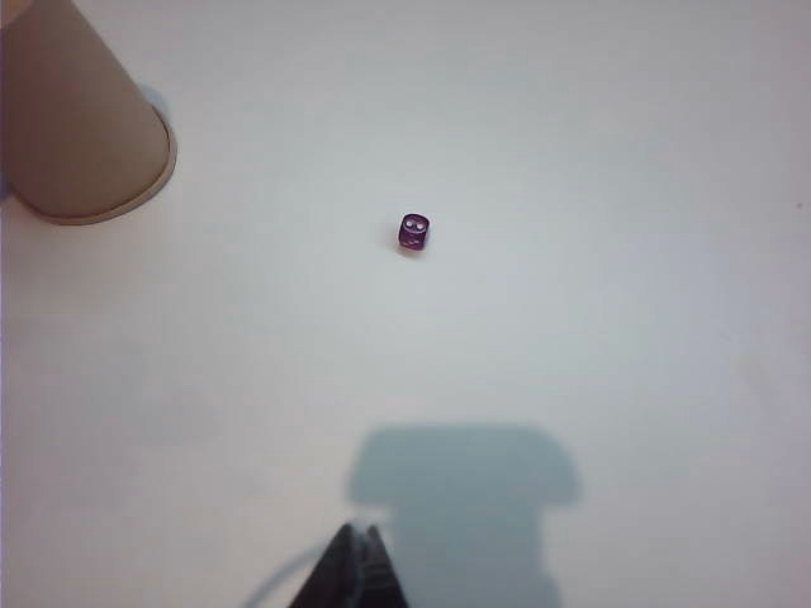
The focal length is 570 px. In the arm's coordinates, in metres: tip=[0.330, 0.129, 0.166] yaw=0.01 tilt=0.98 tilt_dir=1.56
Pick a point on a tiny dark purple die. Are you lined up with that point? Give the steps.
Tiny dark purple die: at (415, 231)
Going straight down, the gripper lands at: (379, 550)
Error right in the picture: about 0.010 m
Error up in the picture: about 0.129 m
Picture right, in the arm's axes = (cos(yaw), sin(yaw)) = (cos(0.01), sin(0.01)) = (1.000, 0.010)
Picture up, in the arm's axes = (-sin(yaw), cos(yaw)) = (-0.010, 1.000)
Move = error right * picture right + error up * picture up = 0.010 * (1.000, 0.010) + 0.129 * (-0.010, 1.000) = (0.009, 0.129) m
New position = tip + move = (0.330, 0.129) + (0.009, 0.129) = (0.339, 0.258) m
Length of the move = sqrt(0.009^2 + 0.129^2) = 0.129 m
Lined up (within 0.02 m)? 0.129 >= 0.02, so no
